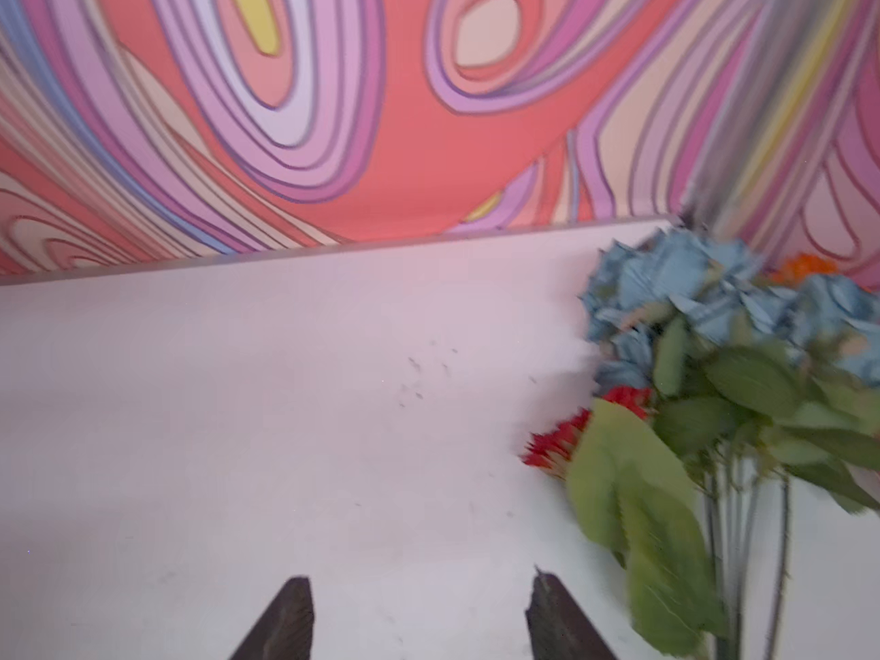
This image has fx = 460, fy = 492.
Is 'go right' good advice for getting the gripper to the leaf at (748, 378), judging by the camera view?
A) yes B) no
A

If only the right half of the picture were blacked out, would the leaf be mostly blacked out too?
A) no B) yes
B

